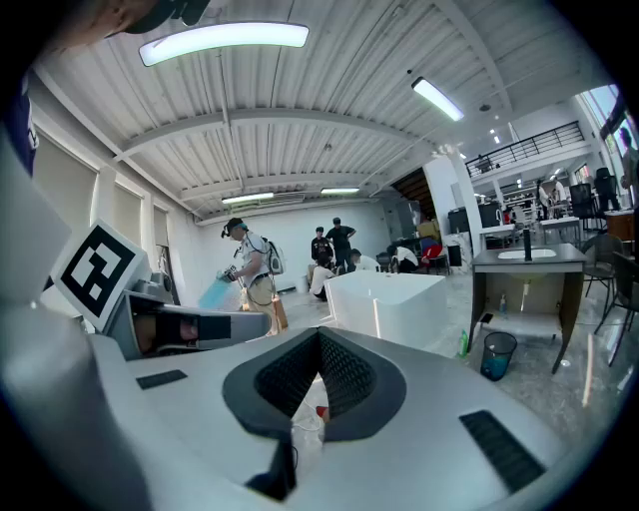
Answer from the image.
> What's the depth of the point at x=331, y=205 in this frame?
511 cm
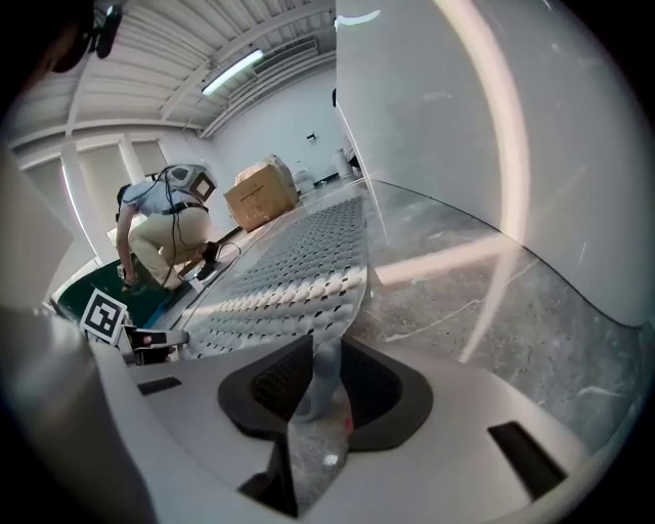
> What's the depth of the point at x=209, y=143 in this frame?
272 cm
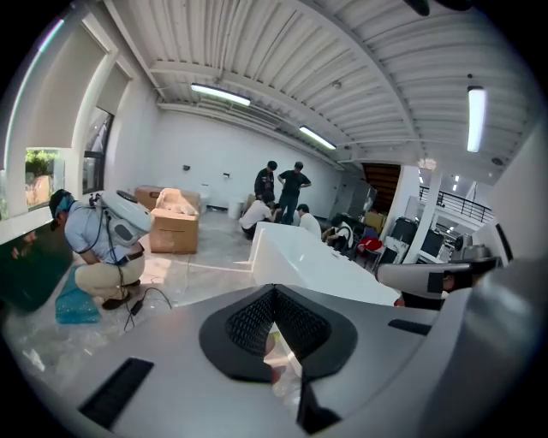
> What's the depth of the point at x=259, y=144 in this frame?
352 cm
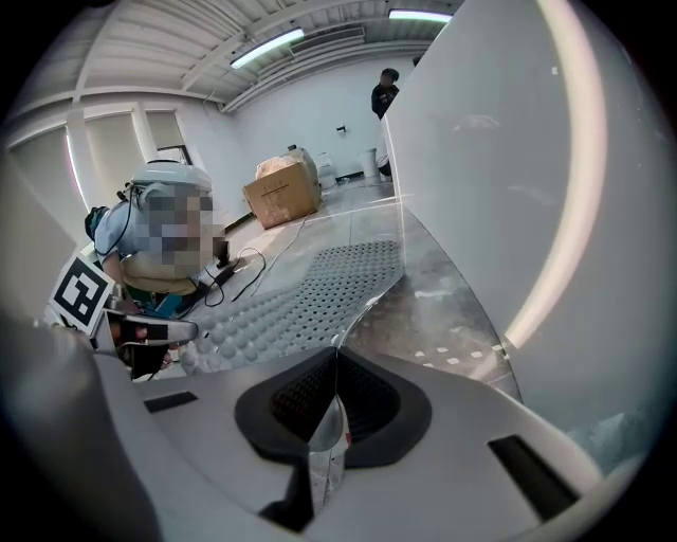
> What's the depth of the point at x=444, y=315 in this frame?
31 cm
